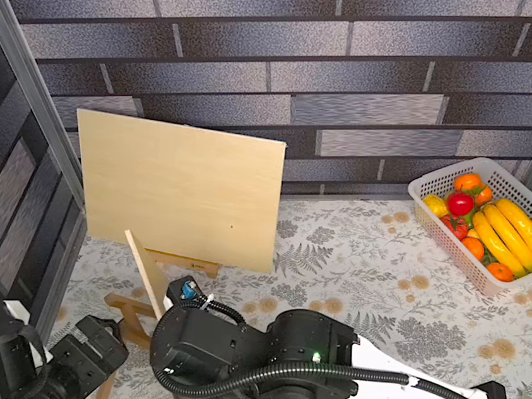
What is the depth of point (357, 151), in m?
1.170
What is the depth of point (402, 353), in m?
0.955
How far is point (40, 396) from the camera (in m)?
0.433
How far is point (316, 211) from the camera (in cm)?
121.5
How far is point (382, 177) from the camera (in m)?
1.236
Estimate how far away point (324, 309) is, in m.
1.019
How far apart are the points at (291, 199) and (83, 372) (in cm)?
82.1
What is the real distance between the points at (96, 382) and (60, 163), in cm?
81.0
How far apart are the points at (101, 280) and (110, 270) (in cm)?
3.3
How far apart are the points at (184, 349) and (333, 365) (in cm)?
12.6
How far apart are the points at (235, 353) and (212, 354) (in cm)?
2.3
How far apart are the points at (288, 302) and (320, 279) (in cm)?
9.8
